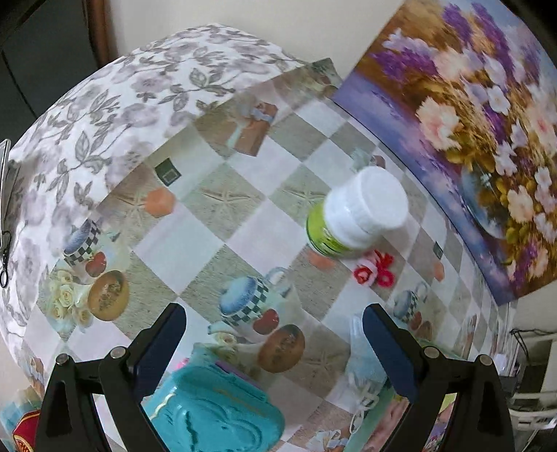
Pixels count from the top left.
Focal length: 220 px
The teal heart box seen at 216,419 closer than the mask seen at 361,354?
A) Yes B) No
A
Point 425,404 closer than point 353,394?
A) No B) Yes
B
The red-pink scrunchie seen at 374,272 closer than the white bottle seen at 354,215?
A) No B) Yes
A
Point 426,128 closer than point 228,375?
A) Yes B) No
B
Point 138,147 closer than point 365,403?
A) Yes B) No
B
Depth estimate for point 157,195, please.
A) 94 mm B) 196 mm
B
